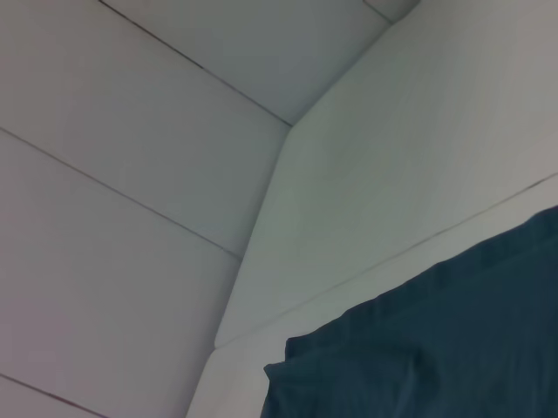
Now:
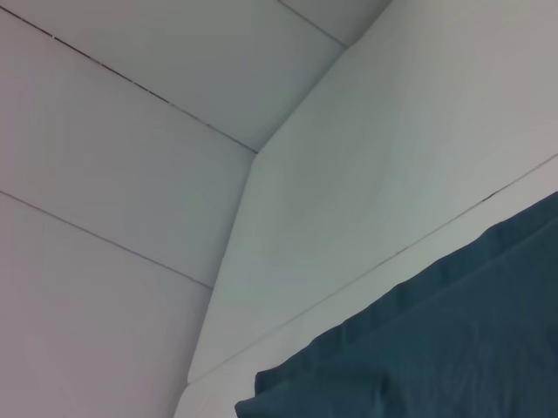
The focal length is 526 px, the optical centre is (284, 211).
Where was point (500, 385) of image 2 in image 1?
[539, 365]
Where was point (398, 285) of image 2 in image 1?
[437, 263]
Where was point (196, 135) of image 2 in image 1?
[233, 105]
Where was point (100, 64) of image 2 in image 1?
[143, 28]
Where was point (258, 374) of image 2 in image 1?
[289, 339]
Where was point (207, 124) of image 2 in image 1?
[245, 95]
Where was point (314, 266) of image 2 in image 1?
[348, 241]
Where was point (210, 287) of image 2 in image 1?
[239, 258]
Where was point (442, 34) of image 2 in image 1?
[496, 15]
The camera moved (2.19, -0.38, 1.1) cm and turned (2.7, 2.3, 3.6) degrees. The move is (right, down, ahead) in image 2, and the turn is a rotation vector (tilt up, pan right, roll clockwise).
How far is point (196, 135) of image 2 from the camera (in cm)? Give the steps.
Match in image 1: (233, 105)
Lens distortion: small
Corrected for the turn = (233, 105) rotated by (-2.7, -2.3, -3.6) degrees = (206, 134)
Parallax in x = 206 − 196 = 10 px
Pixels from centre = 206 − 284 = -78 px
Depth = (focal length × move right − pixels from centre × move ahead) ÷ parallax = (526 × 2.19 − (-78) × 1.1) ÷ 10 = (1151.94 − (-85.8)) ÷ 10 = 1237.74 ÷ 10 = 123.8 cm
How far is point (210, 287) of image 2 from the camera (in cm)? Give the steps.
Match in image 1: (239, 258)
Lens distortion: small
Corrected for the turn = (239, 258) rotated by (-2.7, -2.3, -3.6) degrees = (221, 287)
Parallax in x = 221 − 210 = 11 px
Pixels from centre = 221 − 284 = -63 px
Depth = (focal length × move right − pixels from centre × move ahead) ÷ parallax = (526 × 2.19 − (-63) × 1.1) ÷ 11 = (1151.94 − (-69.3)) ÷ 11 = 1221.24 ÷ 11 = 111.0 cm
